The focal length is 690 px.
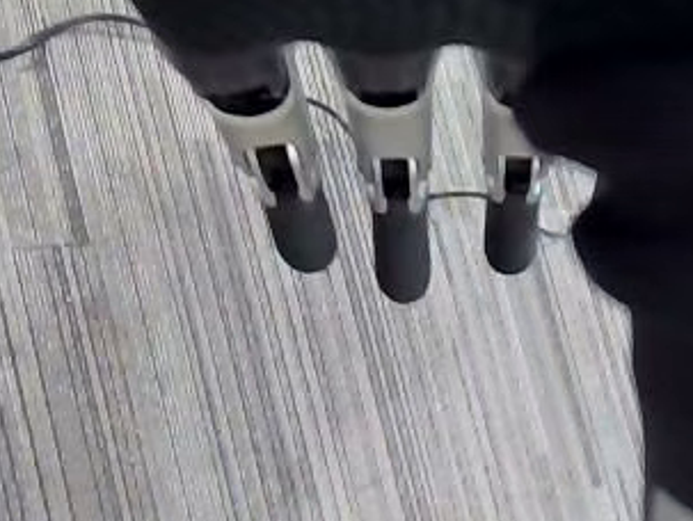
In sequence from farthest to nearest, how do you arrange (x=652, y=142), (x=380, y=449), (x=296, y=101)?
(x=380, y=449) → (x=296, y=101) → (x=652, y=142)

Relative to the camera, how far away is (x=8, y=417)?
0.551 m

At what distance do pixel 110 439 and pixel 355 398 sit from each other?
0.667 feet

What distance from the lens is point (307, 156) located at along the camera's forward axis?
144mm

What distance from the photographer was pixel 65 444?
1.819 feet

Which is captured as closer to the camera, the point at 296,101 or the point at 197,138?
the point at 296,101

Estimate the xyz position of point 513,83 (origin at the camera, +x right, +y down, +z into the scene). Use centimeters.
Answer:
(1.9, -2.0, 8.0)

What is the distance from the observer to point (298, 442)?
607mm

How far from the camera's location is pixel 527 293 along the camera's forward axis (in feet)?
2.432

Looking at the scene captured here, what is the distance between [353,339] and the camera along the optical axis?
657 mm

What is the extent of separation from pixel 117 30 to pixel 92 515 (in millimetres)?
415

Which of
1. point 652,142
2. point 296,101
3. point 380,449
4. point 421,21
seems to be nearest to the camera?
point 652,142

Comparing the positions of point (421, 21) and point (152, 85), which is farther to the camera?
point (152, 85)

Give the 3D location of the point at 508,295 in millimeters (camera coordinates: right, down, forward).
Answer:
(175, 37, 732)

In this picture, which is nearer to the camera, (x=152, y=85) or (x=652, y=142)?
(x=652, y=142)

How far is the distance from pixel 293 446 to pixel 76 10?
1.367ft

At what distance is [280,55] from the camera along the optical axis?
118 millimetres

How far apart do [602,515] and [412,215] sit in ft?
2.066

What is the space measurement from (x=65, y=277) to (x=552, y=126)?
1.930ft

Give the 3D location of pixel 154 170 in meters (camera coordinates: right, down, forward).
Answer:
(-0.160, -0.072, 0.655)

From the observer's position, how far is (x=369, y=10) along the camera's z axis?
0.255 ft

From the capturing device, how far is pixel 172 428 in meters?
0.581

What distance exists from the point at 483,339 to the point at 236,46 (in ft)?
2.091
